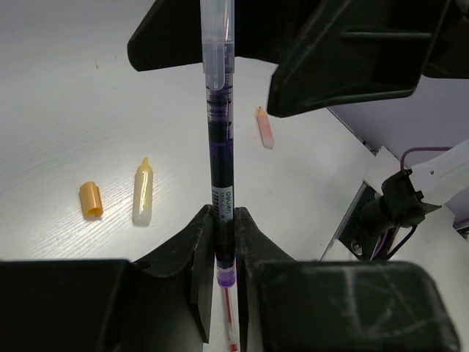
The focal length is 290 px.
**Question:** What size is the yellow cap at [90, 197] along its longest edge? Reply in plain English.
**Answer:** Measured end to end, the yellow cap at [90, 197] is approximately 0.044 m.

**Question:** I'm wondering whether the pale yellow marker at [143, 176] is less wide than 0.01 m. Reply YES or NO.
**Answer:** NO

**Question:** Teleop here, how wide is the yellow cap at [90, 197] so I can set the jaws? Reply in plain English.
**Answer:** The physical width of the yellow cap at [90, 197] comes out to 0.025 m.

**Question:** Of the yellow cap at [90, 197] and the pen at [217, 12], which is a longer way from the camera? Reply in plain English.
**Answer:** Of the yellow cap at [90, 197] and the pen at [217, 12], the more remote from the camera is the yellow cap.

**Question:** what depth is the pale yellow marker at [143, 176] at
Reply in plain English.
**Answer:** The depth of the pale yellow marker at [143, 176] is 0.416 m.

